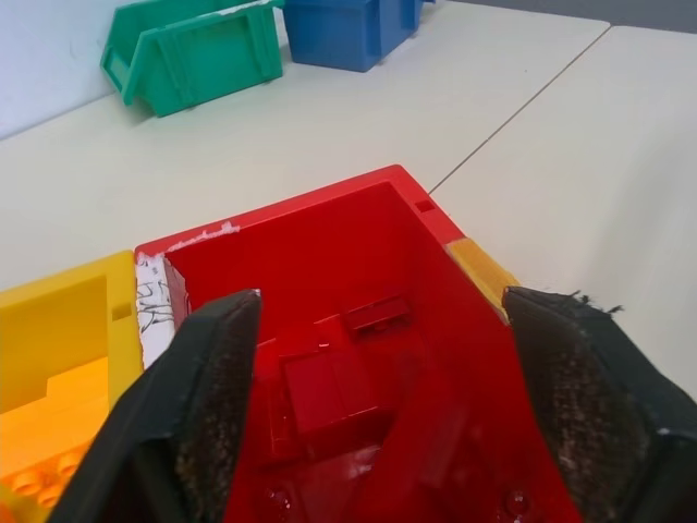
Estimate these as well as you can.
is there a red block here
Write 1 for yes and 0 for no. 1
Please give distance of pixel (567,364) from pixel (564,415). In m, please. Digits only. 0.009
